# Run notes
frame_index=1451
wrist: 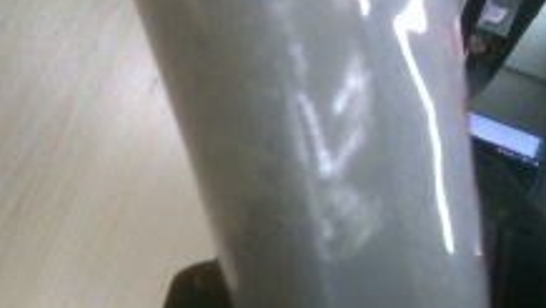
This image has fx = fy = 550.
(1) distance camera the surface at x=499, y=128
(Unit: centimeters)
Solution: 339.5 centimetres
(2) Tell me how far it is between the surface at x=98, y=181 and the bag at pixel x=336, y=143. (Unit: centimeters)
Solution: 29.1 centimetres
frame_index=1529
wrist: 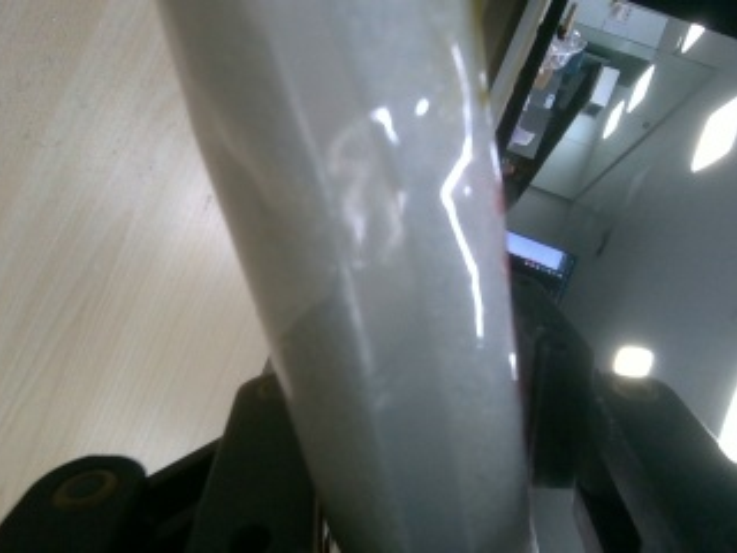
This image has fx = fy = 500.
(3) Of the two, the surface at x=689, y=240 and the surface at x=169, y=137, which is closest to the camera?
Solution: the surface at x=169, y=137
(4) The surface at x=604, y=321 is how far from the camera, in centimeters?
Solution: 370.6 centimetres
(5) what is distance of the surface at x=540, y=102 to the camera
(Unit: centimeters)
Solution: 265.6 centimetres
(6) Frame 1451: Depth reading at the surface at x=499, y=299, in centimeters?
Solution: 7.1 centimetres
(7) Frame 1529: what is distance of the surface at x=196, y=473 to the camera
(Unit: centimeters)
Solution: 6.8 centimetres
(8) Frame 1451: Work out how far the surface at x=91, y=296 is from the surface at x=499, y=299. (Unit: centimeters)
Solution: 33.9 centimetres
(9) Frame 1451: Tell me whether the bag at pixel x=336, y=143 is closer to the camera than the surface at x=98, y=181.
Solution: yes
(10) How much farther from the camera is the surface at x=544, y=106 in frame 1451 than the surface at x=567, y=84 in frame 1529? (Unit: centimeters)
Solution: 61.4 centimetres
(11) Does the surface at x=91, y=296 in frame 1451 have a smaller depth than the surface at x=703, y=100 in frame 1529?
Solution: yes
